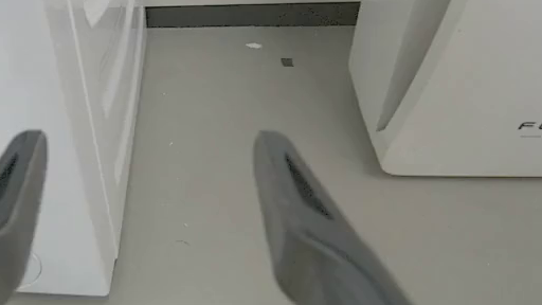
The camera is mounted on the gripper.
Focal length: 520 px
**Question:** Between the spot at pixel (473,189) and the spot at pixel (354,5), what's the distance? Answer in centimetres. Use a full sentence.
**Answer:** Measured in 3D, the distance from the spot at pixel (473,189) to the spot at pixel (354,5) is 35.2 centimetres.

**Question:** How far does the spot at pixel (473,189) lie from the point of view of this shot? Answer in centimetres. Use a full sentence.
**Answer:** The z-distance from the camera to the spot at pixel (473,189) is 68.4 centimetres.

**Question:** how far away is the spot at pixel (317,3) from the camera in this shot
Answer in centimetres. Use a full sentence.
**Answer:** Relative to the camera, the spot at pixel (317,3) sits at a depth of 86.9 centimetres.

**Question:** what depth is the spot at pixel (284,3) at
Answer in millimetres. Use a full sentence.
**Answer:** The estimated depth of the spot at pixel (284,3) from the camera is 864 millimetres.

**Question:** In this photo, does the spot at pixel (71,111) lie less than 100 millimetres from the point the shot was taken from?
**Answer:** no

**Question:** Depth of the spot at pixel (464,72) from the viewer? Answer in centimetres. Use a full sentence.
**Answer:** The estimated depth of the spot at pixel (464,72) from the camera is 54.3 centimetres.

